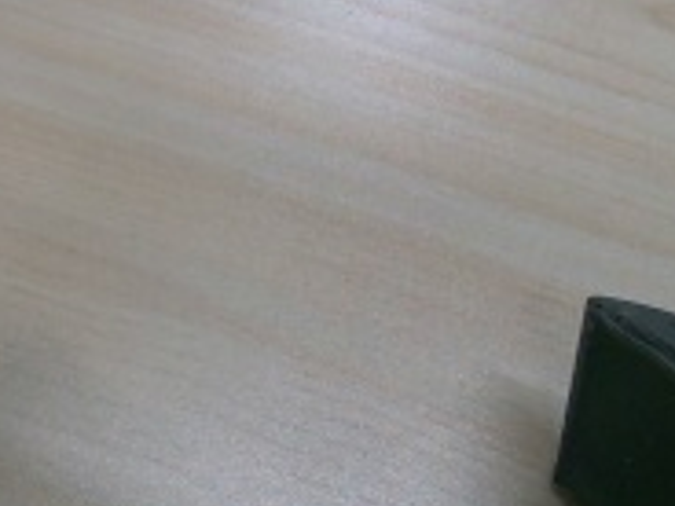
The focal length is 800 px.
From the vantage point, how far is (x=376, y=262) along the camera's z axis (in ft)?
0.416

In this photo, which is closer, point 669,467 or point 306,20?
point 669,467

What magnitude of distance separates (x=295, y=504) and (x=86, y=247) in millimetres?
50

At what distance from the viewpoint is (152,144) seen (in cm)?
13.1

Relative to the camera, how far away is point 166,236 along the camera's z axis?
12.3cm

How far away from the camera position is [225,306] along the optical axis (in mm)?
119

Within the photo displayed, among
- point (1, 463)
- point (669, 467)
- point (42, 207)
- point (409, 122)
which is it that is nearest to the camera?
point (669, 467)

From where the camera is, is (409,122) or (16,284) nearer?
(16,284)

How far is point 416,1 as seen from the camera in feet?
0.518

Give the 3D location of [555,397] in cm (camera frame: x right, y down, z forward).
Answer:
(3.0, 2.1, 12.1)

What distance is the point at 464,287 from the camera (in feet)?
0.418

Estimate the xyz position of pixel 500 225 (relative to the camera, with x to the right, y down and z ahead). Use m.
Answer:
(0.025, -0.004, 0.135)

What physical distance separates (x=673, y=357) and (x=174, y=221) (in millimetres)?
73

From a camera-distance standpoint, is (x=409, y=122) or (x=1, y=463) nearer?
(x=1, y=463)

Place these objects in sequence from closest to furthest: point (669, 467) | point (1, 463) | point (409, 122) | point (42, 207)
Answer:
point (669, 467) < point (1, 463) < point (42, 207) < point (409, 122)

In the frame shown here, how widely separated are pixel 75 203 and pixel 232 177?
26mm

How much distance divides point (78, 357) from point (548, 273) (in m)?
0.073

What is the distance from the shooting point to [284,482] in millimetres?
107

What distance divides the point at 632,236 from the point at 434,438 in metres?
0.049

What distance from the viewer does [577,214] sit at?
0.138 metres

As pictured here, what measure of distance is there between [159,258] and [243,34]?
0.164 ft

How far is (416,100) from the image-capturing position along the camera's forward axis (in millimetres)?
145

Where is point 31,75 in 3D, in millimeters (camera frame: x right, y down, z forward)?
(-54, -32, 135)
